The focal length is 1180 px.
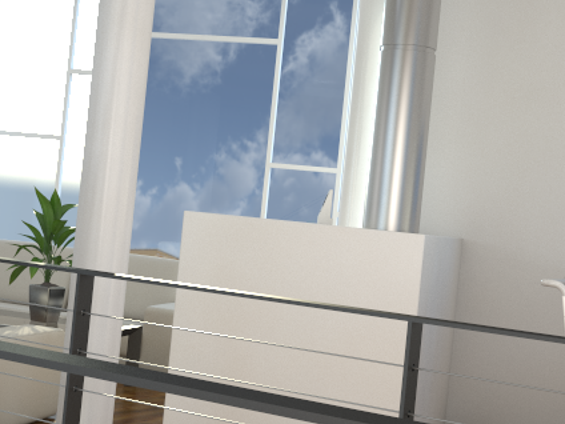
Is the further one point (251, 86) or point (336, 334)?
point (251, 86)

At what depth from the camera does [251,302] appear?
3654mm

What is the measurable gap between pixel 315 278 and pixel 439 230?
1903mm

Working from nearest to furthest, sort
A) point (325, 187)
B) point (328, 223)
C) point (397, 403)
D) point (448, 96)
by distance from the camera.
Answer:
point (397, 403), point (328, 223), point (448, 96), point (325, 187)

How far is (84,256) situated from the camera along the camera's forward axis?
119 inches

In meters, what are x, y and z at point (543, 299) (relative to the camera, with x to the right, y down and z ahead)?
(1.11, 0.37, 5.18)

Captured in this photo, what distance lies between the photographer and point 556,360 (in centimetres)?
514

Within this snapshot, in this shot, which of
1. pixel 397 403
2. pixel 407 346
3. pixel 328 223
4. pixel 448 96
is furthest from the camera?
pixel 448 96

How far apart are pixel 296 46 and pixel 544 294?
3.52 m

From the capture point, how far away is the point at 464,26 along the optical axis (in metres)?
5.41

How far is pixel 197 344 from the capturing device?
3.68 meters

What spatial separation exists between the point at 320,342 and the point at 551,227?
191 cm

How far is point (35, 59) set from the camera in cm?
861

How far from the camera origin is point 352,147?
7.03 m

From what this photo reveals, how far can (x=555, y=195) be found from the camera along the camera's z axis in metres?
5.18

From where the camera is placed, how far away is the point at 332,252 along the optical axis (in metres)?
3.61

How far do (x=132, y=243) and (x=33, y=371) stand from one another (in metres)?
4.18

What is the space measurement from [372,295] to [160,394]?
206cm

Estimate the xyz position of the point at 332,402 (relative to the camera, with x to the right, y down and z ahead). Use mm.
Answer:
(148, 571, 3593)

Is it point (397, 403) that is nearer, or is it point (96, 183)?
point (96, 183)

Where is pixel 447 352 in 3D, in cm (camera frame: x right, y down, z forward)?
(68, 59, 503)

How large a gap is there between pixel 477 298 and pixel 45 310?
1908 mm

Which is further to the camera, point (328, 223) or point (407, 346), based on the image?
point (328, 223)
